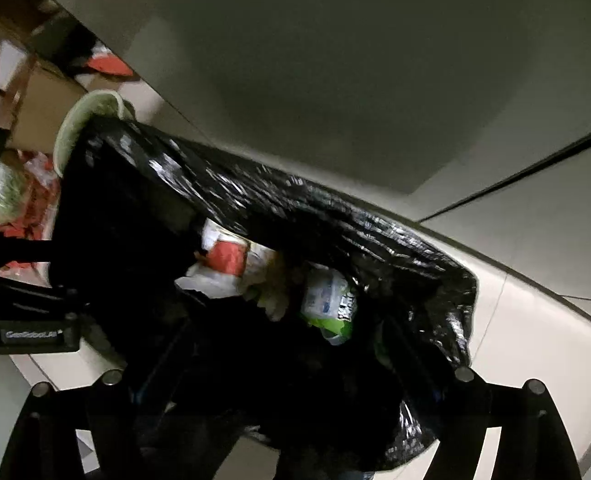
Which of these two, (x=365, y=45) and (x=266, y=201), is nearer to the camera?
(x=365, y=45)

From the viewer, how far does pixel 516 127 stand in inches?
4.30

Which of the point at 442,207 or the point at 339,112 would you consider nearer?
the point at 339,112

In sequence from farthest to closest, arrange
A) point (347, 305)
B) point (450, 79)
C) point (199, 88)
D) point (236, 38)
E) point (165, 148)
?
point (347, 305), point (199, 88), point (165, 148), point (236, 38), point (450, 79)

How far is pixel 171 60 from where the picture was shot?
0.196m

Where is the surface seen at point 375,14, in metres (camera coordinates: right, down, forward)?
(0.035, -0.097, 0.088)

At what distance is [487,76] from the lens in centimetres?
9.0

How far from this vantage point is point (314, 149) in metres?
0.320

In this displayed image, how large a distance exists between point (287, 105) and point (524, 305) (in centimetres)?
62.4

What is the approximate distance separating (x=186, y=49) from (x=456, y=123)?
0.201 meters

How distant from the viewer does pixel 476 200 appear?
0.234m

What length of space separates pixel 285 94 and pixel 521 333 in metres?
0.664

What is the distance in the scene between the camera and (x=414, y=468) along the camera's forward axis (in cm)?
44.7

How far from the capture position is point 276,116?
260 millimetres

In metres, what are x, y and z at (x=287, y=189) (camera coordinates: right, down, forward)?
(-0.006, -0.037, 0.207)

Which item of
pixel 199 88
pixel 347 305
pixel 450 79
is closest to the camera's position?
pixel 450 79

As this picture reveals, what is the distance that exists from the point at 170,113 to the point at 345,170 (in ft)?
1.808

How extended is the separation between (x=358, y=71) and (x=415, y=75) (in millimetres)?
35

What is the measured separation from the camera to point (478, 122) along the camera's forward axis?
128mm

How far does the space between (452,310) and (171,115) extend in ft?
2.449

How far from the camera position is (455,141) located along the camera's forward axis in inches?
6.40

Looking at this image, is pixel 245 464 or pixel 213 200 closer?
pixel 213 200

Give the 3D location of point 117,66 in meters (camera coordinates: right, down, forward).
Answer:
(-0.515, -0.512, 0.579)
